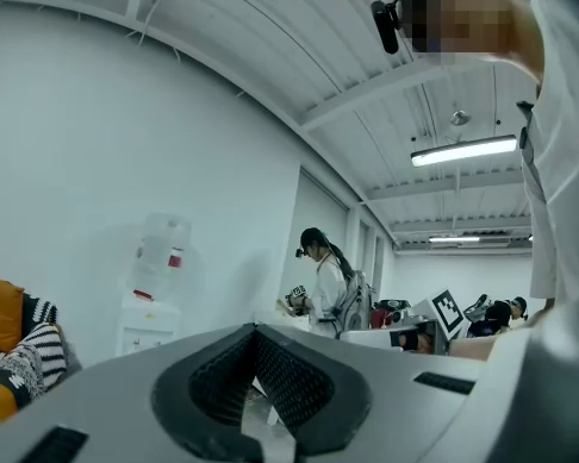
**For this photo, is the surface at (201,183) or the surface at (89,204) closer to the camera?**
surface at (89,204)

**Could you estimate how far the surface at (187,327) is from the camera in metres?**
1.03

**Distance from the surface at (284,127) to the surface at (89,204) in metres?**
2.03

